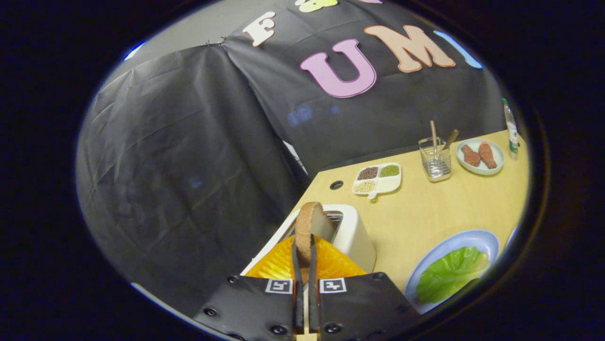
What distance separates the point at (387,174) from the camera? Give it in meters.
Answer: 0.49 m
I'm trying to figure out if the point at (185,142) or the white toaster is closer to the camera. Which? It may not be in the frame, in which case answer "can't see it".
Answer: the white toaster
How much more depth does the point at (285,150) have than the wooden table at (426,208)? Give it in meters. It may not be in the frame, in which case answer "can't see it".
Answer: 0.59 m
